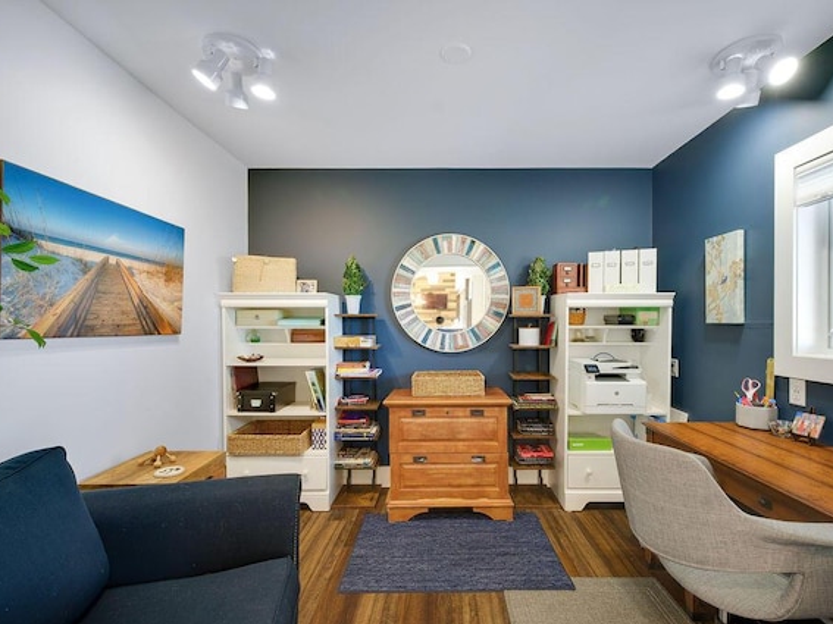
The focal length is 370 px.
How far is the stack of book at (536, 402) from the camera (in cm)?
268.8
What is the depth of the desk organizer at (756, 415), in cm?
181.7
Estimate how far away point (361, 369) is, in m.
2.65
